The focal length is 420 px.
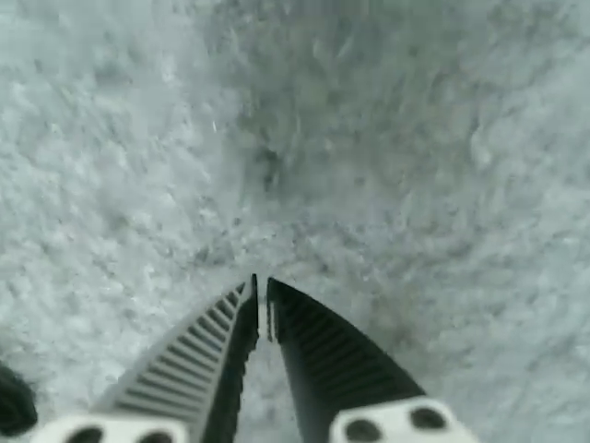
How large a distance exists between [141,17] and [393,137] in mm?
85

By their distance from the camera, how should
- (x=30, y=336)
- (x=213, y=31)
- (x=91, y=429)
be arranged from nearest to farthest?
(x=91, y=429) < (x=213, y=31) < (x=30, y=336)

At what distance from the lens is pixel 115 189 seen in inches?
5.61

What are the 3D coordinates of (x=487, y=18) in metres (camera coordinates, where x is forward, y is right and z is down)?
(0.122, 0.058, -0.058)

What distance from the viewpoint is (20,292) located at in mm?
157

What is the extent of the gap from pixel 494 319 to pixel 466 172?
7.0 centimetres

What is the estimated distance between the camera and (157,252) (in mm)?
153

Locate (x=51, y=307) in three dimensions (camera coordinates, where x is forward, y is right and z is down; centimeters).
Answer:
(16.1, -9.1, 3.4)

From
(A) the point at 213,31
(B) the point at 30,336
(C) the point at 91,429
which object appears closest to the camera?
(C) the point at 91,429

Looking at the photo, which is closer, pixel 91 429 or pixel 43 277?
pixel 91 429

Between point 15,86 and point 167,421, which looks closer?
point 167,421

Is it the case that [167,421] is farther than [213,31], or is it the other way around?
[213,31]

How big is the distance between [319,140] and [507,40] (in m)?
0.063

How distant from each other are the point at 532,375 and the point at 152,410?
0.181 m

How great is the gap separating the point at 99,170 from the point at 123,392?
81 millimetres

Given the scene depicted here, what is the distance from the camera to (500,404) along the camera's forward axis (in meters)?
0.202

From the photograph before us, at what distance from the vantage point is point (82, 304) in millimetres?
161

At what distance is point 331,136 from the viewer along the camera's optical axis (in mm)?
139

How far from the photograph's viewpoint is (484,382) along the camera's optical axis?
194 mm

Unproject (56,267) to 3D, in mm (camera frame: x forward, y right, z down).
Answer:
(154, -84, 17)

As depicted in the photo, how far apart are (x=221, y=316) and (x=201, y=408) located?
0.105 ft

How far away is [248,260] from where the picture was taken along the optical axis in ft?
0.516

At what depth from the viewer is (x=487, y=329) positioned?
0.179 m
